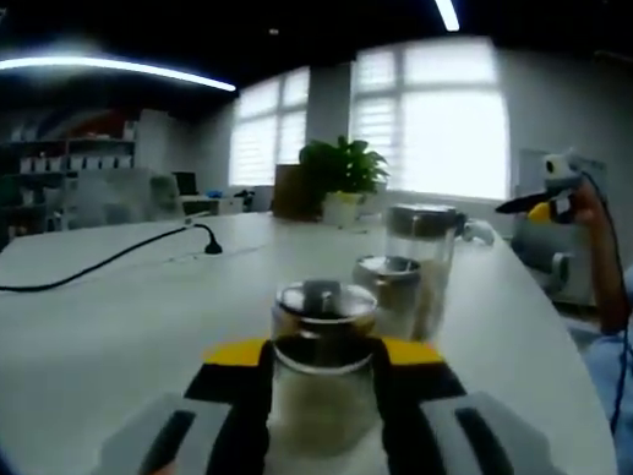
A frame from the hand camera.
To move the shiny metal lid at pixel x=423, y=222 away from the middle of the image, do I slide it left or right? right
Measured horizontally, which side edge of the photo is a shorter distance from the shiny metal lid: left or right? right
